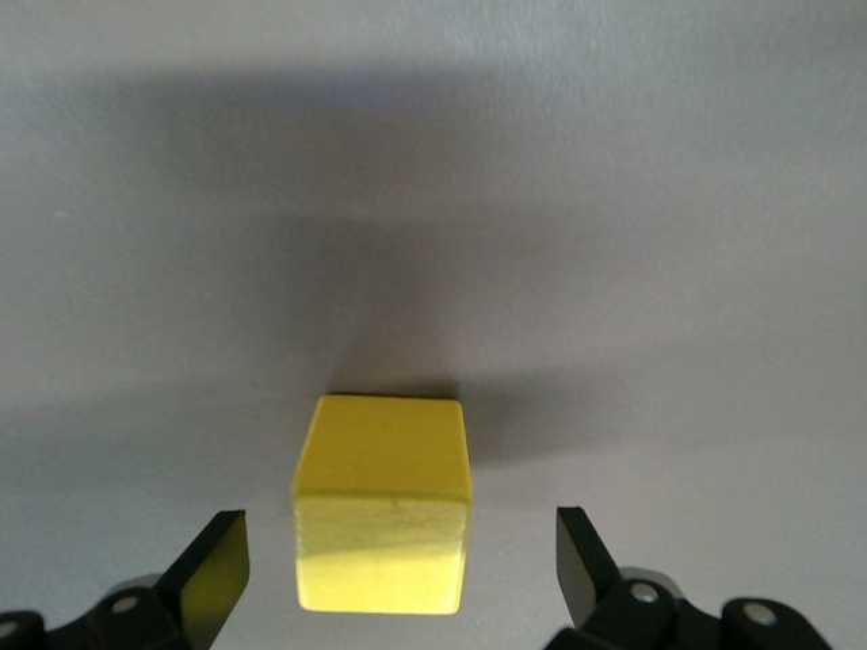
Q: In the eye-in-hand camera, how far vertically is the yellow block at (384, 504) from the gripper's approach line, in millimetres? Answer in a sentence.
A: In the gripper's frame, the yellow block at (384, 504) sits relative to its pointing line, up or down, at 13 millimeters up.
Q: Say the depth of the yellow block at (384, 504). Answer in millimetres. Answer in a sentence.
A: As far as I can tell, the yellow block at (384, 504) is 144 millimeters from the camera.
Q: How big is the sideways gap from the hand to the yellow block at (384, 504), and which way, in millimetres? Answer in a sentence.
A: I need to move sideways to line up with the yellow block at (384, 504), and the move is 4 millimeters to the left.
